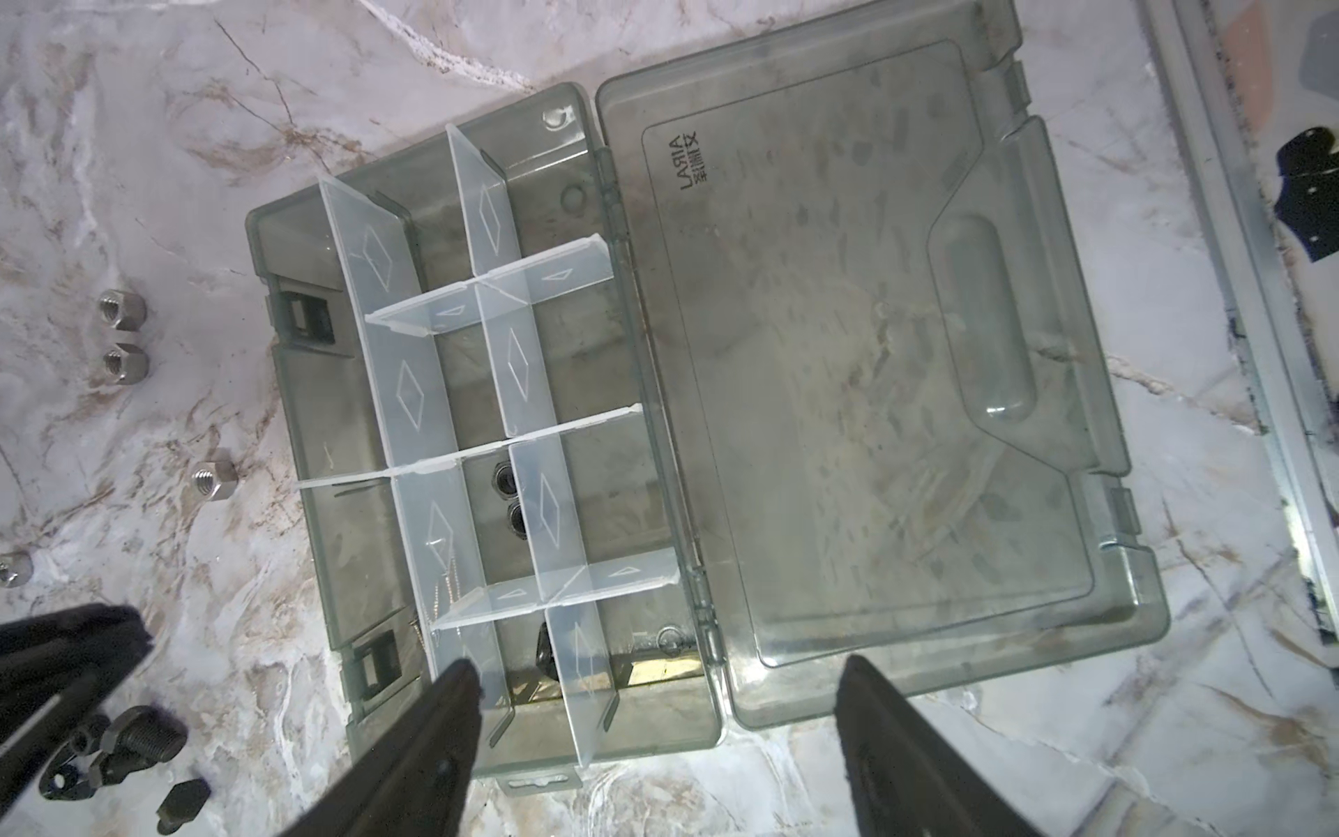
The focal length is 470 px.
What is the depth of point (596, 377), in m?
0.270
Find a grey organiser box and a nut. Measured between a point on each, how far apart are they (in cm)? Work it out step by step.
Grey organiser box: at (746, 323), depth ≈ 25.4 cm
Nut: at (123, 309), depth ≈ 31.9 cm
Difference in the image plane ≈ 41.1 cm
Depth difference = 31.9 - 25.4 = 6.5 cm
Total distance = √(difference in the image plane² + depth difference²) = √(41.1² + 6.5²) = 41.6 cm
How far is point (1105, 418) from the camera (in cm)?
22.4
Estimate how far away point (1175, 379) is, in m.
0.219
